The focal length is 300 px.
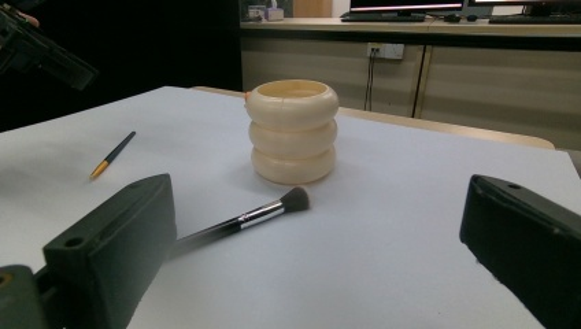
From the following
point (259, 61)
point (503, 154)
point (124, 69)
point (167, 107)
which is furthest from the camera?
point (259, 61)

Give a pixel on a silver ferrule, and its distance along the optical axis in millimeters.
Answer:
(252, 218), 275 millimeters

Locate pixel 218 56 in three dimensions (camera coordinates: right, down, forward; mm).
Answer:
(-362, -541, 1506)

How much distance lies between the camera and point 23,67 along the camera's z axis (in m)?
0.308

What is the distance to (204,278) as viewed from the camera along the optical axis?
22.6 cm

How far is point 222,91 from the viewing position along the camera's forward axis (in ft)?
2.547

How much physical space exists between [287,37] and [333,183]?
3.709 ft

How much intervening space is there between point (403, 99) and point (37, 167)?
1.523 m

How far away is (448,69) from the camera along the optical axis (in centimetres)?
139.5

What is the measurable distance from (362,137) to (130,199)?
40.7 centimetres

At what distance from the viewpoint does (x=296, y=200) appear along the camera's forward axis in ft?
0.960

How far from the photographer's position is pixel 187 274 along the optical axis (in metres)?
0.230

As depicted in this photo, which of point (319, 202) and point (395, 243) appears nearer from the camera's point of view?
point (395, 243)

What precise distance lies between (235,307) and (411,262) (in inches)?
5.47

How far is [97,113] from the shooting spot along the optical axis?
1.903 ft

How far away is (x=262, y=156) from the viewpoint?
33.6 cm

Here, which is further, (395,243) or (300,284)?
(395,243)

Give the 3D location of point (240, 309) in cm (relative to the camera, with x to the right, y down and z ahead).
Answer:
(-3.4, 10.0, 20.3)
